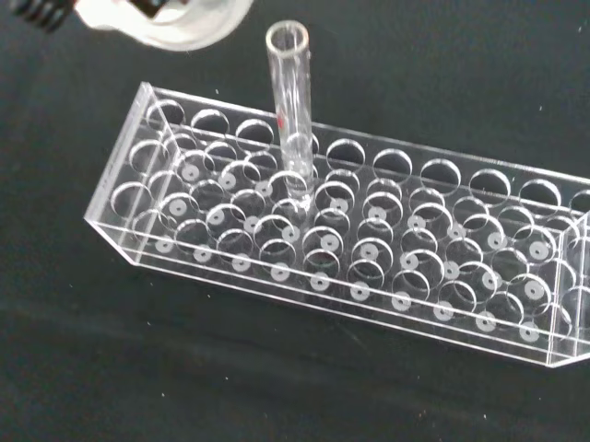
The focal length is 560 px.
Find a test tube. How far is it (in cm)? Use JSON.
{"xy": [290, 110], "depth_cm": 23.9}
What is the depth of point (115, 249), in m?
0.31
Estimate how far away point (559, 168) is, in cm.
35.7
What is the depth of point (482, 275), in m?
0.33
